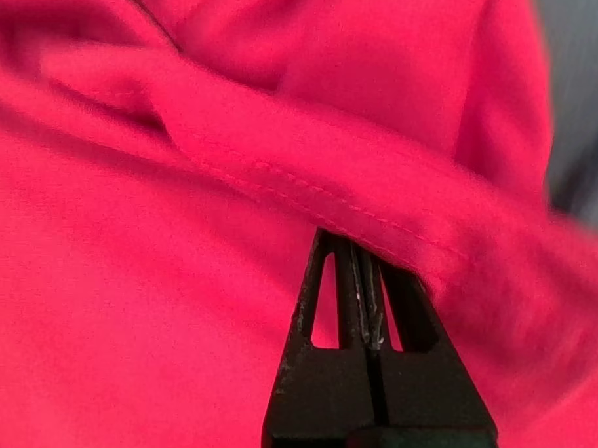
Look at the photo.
Q1. Tell me how far into the scene the garment at (91,278) sits, measured from the camera. Report lengths in centimeters.
A1. 13.2 centimetres

Q2. For the log: distance between the point at (204,293) and the garment at (91,278) (centimeters)?
A2. 3.6 centimetres

Q3. Farther one, the point at (43,397) or the point at (69,119)?
A3. The point at (43,397)

